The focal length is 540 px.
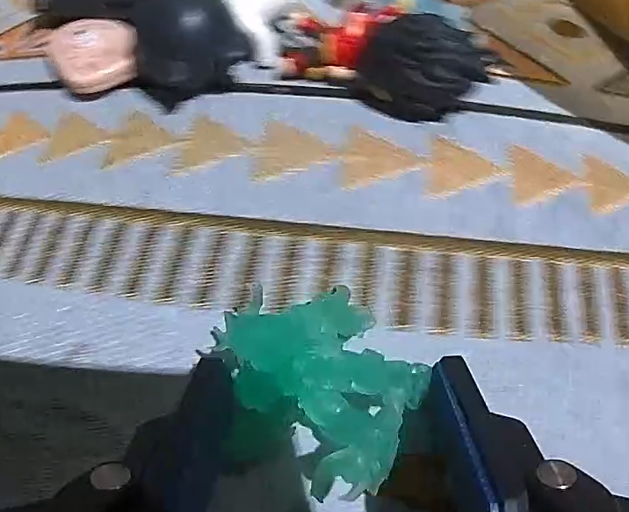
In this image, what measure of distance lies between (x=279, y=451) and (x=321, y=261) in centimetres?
5.2

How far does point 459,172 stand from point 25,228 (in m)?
0.139

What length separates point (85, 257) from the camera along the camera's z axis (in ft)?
0.488

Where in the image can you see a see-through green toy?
(320, 384)

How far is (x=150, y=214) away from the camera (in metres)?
0.157

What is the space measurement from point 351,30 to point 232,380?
12.1 centimetres

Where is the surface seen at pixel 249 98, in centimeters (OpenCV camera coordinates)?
(-2.3, -5.5, 18.3)

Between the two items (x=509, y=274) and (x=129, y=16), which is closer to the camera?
(x=509, y=274)

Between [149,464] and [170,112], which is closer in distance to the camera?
[149,464]

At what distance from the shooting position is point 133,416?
0.124 m

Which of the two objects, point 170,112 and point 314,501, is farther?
point 170,112

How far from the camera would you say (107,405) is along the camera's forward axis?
0.125 meters

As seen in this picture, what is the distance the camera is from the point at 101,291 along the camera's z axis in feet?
0.468

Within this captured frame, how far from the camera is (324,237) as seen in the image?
15.1 cm

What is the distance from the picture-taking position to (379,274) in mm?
144

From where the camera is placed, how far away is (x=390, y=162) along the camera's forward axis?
16.5cm

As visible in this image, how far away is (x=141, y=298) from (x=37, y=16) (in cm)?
18.1

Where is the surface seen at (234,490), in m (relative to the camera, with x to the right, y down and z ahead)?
(-0.018, 0.053, 0.114)
